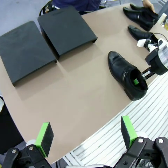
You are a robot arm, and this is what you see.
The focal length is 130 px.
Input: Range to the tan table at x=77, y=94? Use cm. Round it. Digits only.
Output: 53
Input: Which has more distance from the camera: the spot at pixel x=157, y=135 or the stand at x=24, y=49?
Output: spot at pixel x=157, y=135
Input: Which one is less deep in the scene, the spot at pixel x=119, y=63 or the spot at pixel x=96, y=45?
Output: spot at pixel x=119, y=63
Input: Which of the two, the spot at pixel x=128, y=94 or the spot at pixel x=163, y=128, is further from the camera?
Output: spot at pixel x=163, y=128
